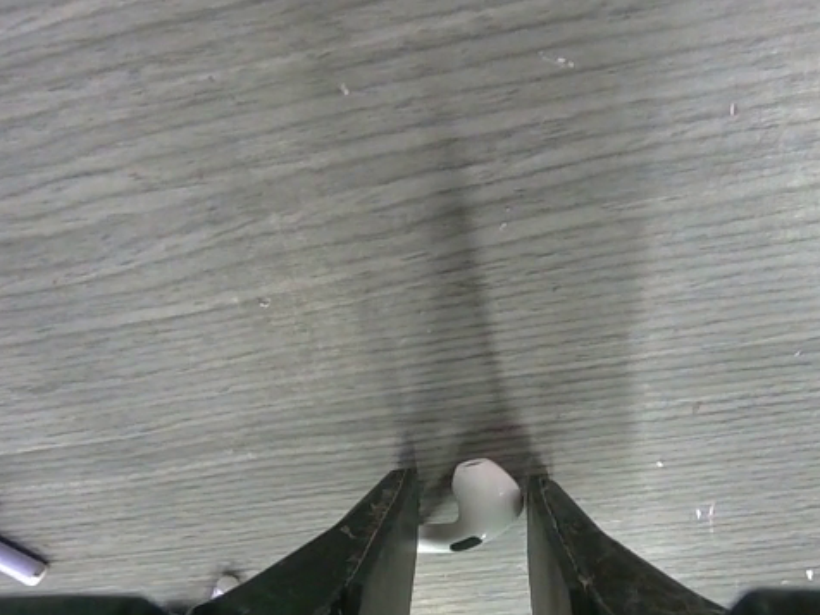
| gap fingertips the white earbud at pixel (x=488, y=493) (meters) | 0.006 |
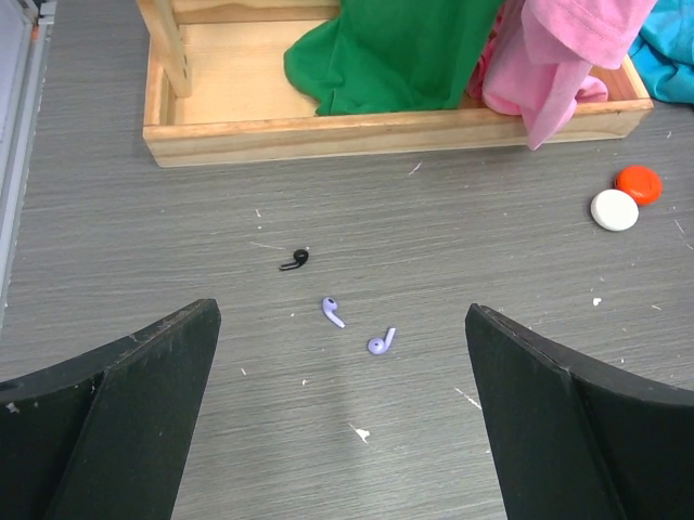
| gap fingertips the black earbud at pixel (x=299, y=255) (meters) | 0.287 |
